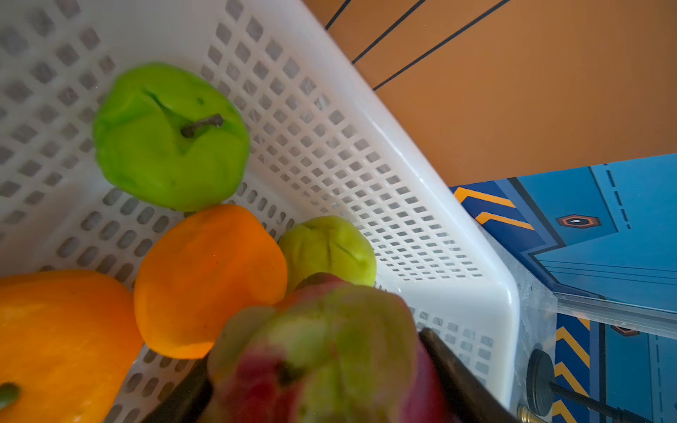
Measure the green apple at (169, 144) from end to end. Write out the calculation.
True span ~ 6.2 cm
Edge pixels: (140, 200), (204, 80)
Span in the image = sqrt((204 - 140)**2 + (200 - 80)**2) = 136 px
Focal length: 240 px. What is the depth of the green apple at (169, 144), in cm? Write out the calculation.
Depth = focal length * true span / span in the image = 240 * 6.2 / 136 = 10.9 cm
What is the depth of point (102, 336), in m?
0.098
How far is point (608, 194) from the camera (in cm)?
28.0
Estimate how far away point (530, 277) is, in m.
0.518
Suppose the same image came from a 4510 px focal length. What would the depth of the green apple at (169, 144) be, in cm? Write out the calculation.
Depth = focal length * true span / span in the image = 4510 * 6.2 / 136 = 205.6 cm
